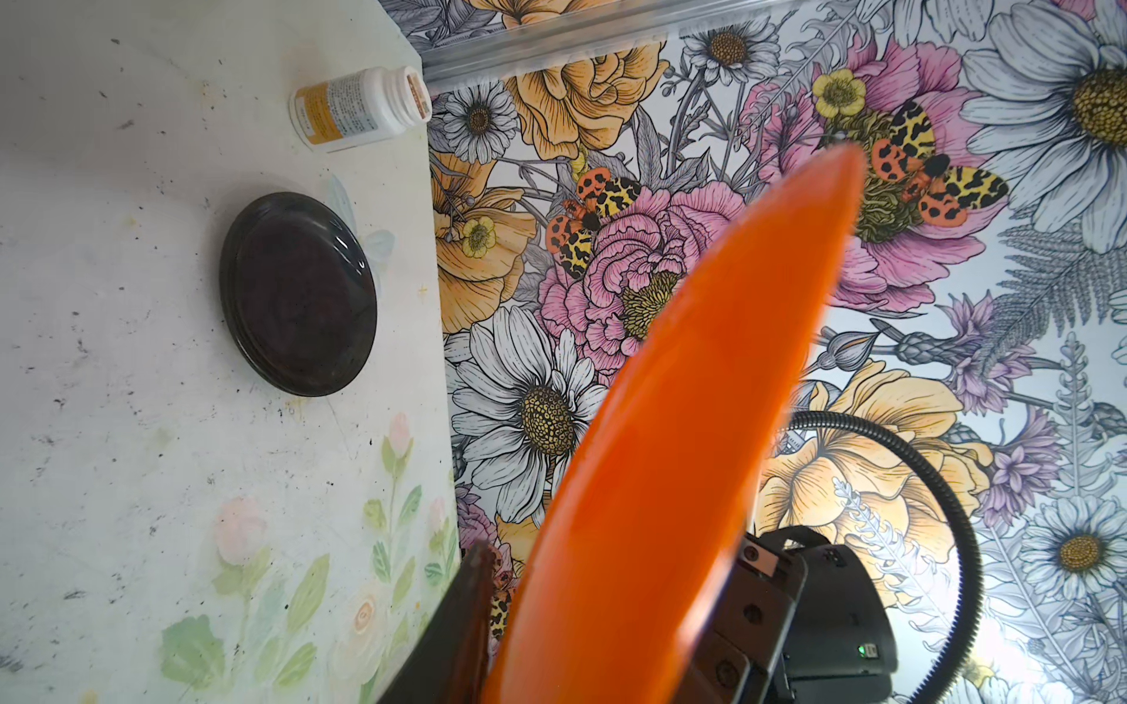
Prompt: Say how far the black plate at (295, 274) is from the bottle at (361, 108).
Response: Approx. 13.5 cm

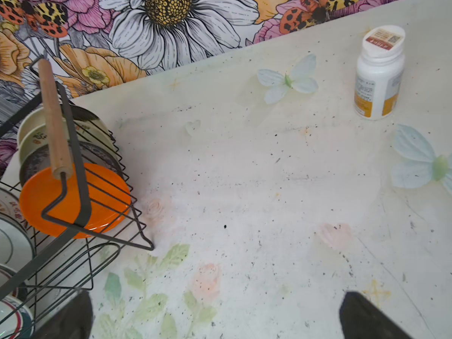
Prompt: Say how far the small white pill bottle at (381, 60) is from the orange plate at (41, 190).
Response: Approx. 45.7 cm

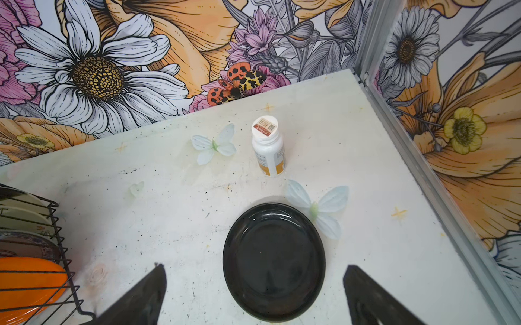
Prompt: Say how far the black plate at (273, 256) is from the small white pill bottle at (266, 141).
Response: Approx. 16.5 cm

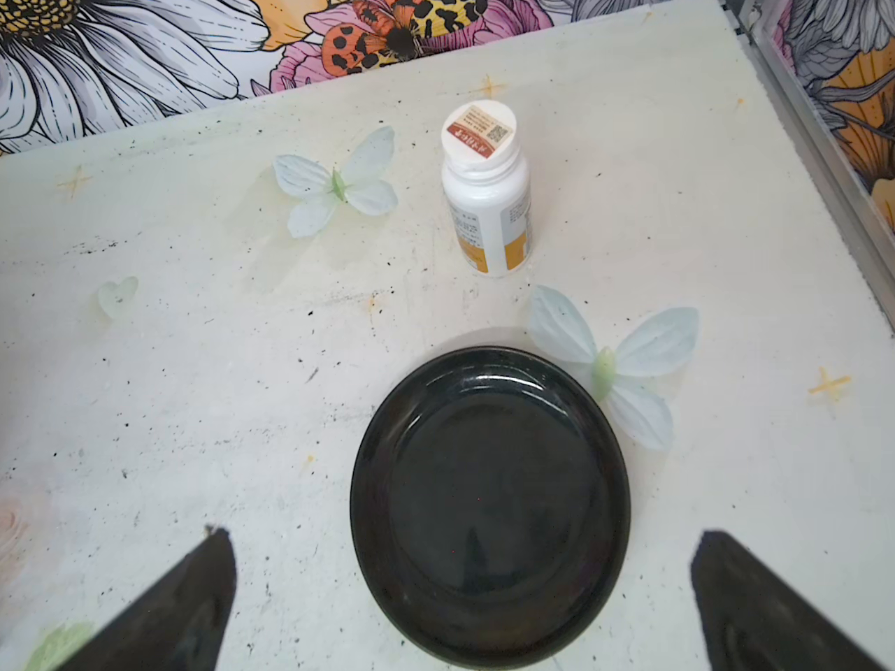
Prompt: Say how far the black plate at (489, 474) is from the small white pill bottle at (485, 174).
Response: Approx. 15.7 cm

